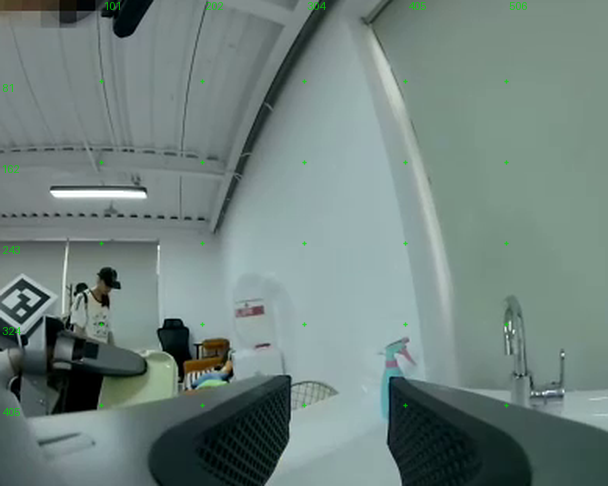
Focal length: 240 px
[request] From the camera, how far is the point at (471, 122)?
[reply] 59.6 centimeters
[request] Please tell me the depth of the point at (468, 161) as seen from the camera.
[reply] 60.8 centimeters
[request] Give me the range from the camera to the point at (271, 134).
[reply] 184.8 centimeters
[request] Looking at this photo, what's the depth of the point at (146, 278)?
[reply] 367.5 centimeters
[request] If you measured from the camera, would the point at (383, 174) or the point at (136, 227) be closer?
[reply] the point at (383, 174)
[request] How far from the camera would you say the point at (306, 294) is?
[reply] 113.3 centimeters
